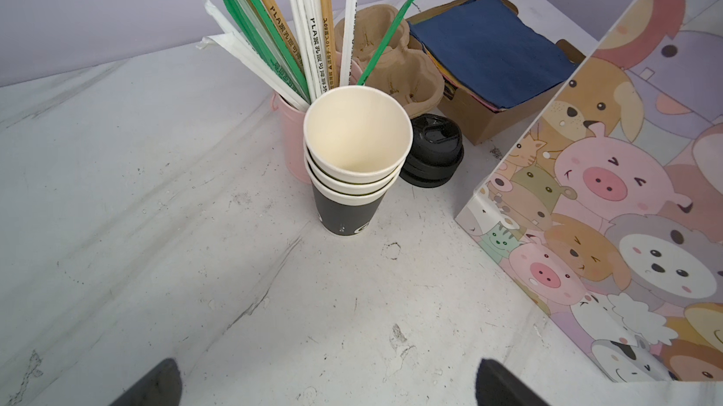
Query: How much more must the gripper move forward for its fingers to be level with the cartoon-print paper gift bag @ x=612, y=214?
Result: 12.4 centimeters in the pointing direction.
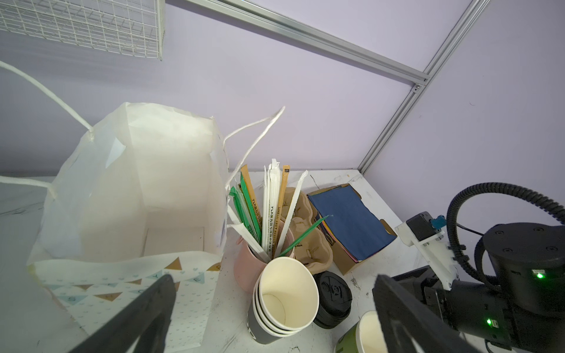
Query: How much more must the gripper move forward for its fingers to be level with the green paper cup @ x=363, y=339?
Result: 10.9 centimeters in the pointing direction.
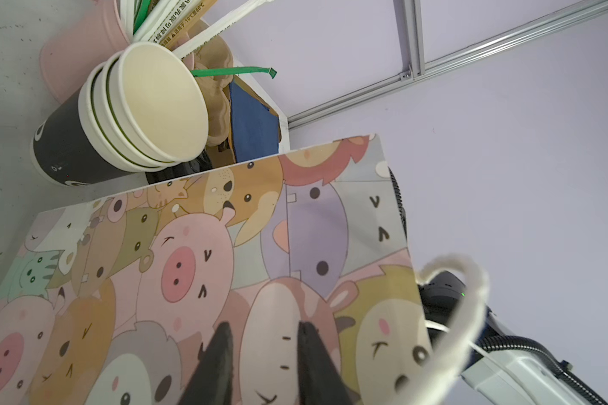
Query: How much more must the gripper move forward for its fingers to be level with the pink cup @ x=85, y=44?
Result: 21.2 centimeters in the pointing direction.
